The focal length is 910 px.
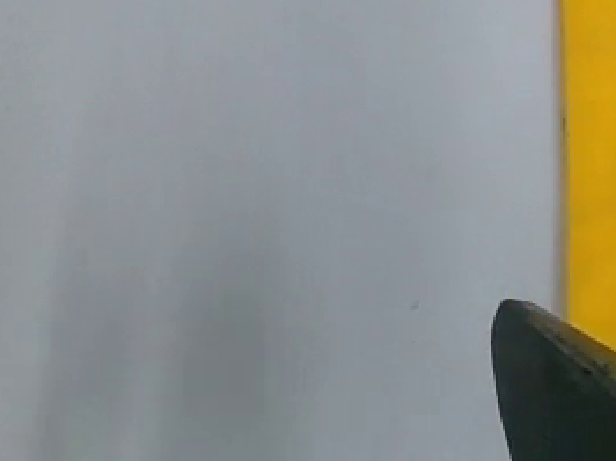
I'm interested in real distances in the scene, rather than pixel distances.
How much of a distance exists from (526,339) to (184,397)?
0.483 feet

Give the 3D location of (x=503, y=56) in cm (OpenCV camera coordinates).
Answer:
(6.0, -5.4, 28.4)

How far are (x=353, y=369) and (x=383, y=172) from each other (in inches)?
2.35

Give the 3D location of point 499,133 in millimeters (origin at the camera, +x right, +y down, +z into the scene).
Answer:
(57, -29, 278)

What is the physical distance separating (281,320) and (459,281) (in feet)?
0.17

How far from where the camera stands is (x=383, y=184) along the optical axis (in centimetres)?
27.6

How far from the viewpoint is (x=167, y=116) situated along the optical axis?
0.930ft

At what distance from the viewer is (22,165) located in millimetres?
282

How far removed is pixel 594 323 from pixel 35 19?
7.81 inches

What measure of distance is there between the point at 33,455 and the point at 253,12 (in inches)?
6.03

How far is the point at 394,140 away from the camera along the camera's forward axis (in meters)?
0.28

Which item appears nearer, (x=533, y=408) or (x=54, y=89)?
(x=533, y=408)

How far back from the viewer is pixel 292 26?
289 mm

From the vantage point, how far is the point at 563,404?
121mm

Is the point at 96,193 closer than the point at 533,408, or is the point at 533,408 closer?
the point at 533,408

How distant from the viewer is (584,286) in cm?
26.5

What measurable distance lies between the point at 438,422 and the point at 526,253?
0.06 m

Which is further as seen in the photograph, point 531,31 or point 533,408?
point 531,31

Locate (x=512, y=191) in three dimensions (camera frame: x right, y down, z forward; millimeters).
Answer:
(60, -12, 273)

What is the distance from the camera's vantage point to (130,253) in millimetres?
273

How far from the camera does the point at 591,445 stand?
0.11 meters
